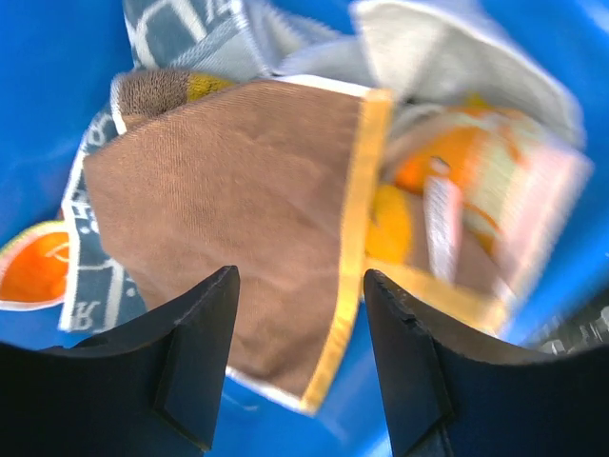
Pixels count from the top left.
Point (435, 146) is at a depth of 20.3 cm.
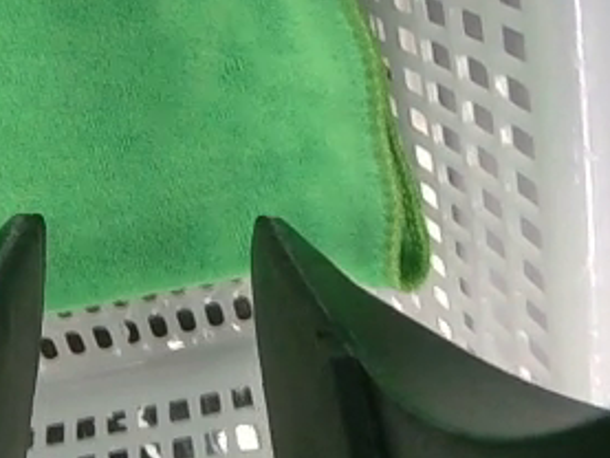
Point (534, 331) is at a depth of 21.3 cm.
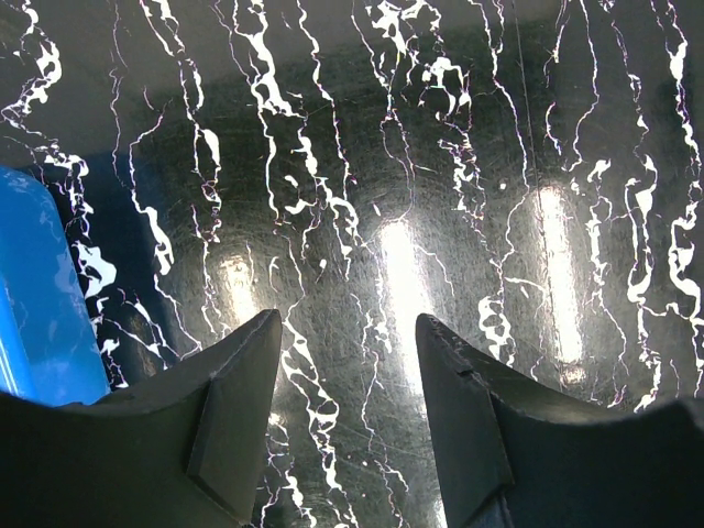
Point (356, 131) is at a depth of 32.6 cm.
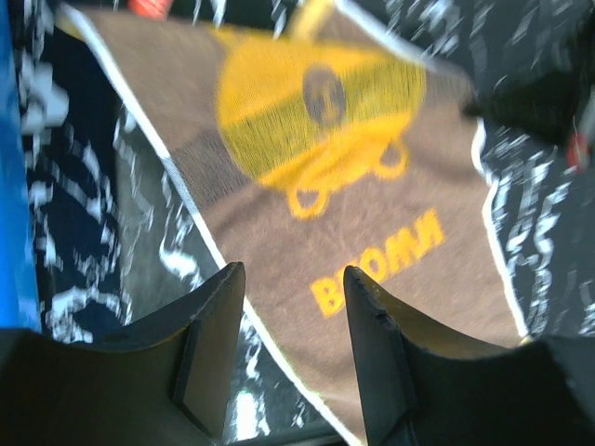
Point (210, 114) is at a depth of 26.0 cm.
